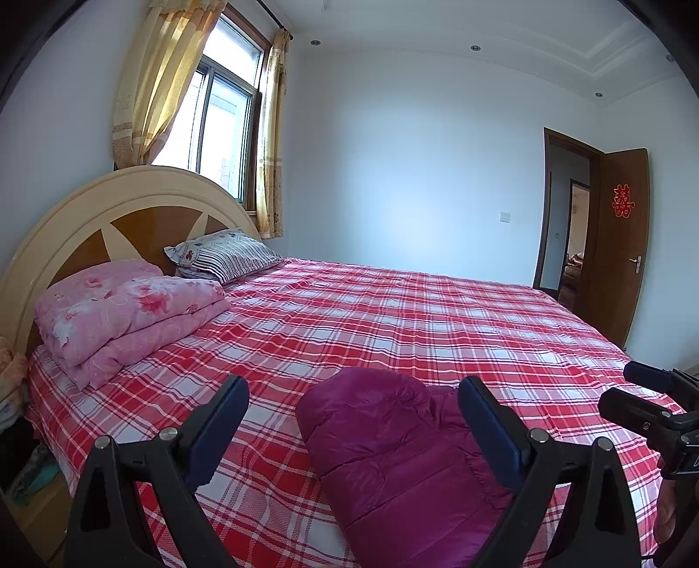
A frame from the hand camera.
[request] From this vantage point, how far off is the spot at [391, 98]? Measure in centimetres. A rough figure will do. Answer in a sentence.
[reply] The spot at [391, 98] lies at roughly 197 cm from the camera.
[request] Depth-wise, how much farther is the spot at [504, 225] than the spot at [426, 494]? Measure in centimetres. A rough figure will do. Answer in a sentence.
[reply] Relative to the camera, the spot at [504, 225] is deeper than the spot at [426, 494] by 198 cm.
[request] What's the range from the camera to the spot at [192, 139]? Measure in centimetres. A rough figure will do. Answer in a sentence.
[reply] The spot at [192, 139] has a depth from the camera of 115 cm.
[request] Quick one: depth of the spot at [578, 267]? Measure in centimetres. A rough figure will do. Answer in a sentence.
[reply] The estimated depth of the spot at [578, 267] from the camera is 352 cm.
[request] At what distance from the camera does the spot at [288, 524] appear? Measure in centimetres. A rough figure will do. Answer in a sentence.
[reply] From where the picture was taken, the spot at [288, 524] is about 22 cm away.
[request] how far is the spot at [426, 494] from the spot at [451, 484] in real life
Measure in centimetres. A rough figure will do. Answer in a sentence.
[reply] The straight-line distance between the spot at [451, 484] and the spot at [426, 494] is 3 cm.
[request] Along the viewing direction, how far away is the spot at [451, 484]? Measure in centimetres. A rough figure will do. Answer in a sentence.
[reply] In camera coordinates, the spot at [451, 484] has a depth of 22 cm.
